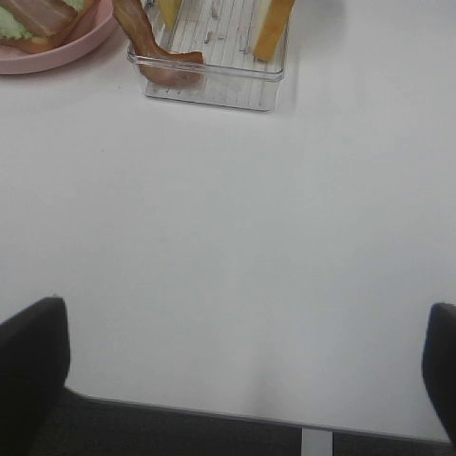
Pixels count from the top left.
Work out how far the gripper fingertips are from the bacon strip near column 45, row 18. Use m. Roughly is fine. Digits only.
0.42

